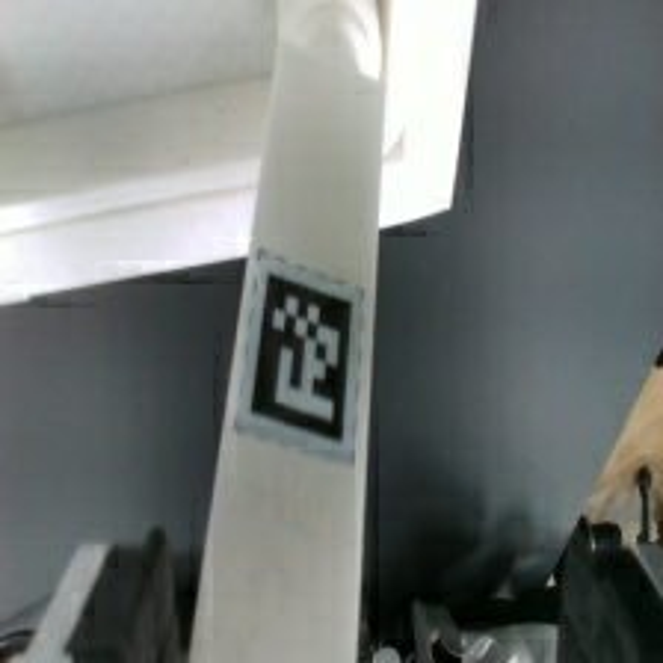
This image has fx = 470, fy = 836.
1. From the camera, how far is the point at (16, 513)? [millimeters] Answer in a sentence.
The picture puts the point at (16, 513) at a depth of 347 mm.
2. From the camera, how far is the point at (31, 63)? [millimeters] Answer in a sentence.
The picture puts the point at (31, 63) at a depth of 171 mm.
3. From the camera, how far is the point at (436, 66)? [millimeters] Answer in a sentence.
The picture puts the point at (436, 66) at a depth of 156 mm.
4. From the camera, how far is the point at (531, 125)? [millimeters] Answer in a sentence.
The picture puts the point at (531, 125) at a depth of 214 mm.
